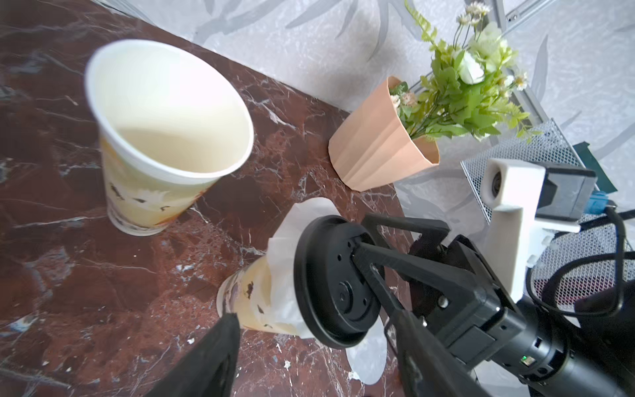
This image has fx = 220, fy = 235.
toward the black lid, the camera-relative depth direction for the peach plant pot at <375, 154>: closer
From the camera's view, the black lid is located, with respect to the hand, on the right.
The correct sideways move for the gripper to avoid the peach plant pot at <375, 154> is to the left.
